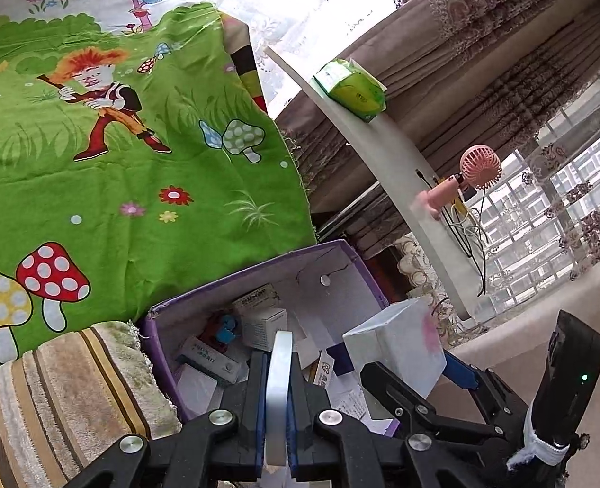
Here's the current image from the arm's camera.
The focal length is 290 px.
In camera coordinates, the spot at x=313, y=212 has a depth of 144 centimeters.
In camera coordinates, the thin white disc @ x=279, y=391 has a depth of 9 centimeters.
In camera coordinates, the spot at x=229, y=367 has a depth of 29 centimeters.
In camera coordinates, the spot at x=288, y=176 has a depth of 39 centimeters.
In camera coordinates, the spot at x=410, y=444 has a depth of 6 centimeters.
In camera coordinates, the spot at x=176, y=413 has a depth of 15 centimeters.
